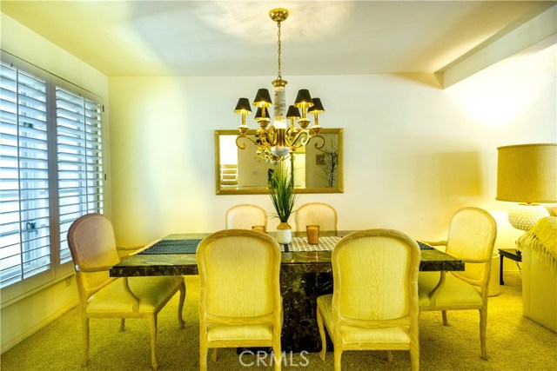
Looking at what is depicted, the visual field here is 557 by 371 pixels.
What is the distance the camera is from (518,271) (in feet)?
11.6

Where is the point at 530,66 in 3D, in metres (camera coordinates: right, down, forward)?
(2.69, -1.27, 3.15)

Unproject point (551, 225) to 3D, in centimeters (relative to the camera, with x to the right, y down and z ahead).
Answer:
(208, 31, 225)

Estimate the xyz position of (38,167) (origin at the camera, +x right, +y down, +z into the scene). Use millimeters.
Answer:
(-1916, -146, 2357)

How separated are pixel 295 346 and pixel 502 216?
3.05 meters

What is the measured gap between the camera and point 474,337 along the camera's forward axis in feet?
7.23

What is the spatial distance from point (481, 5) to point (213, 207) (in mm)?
3035

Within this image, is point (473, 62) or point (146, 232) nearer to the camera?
point (473, 62)

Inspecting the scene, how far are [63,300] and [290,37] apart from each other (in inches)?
122

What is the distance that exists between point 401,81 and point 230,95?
202cm

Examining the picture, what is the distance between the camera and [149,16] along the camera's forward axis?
214cm

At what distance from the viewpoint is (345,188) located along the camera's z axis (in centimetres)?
352

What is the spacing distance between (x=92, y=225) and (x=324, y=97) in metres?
2.67

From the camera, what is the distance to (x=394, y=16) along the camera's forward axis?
7.11 feet

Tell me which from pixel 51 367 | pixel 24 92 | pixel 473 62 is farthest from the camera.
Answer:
pixel 473 62

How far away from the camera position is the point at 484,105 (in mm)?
3465

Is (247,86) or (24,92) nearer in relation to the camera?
(24,92)

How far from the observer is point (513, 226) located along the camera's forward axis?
9.97 feet

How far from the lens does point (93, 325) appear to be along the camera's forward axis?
246 cm

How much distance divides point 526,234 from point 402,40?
1.96m

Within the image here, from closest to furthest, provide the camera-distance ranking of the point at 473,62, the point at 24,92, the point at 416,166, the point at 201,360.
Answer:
the point at 201,360 < the point at 24,92 < the point at 473,62 < the point at 416,166

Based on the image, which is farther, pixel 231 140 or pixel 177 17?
pixel 231 140

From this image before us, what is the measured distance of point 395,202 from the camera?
139 inches
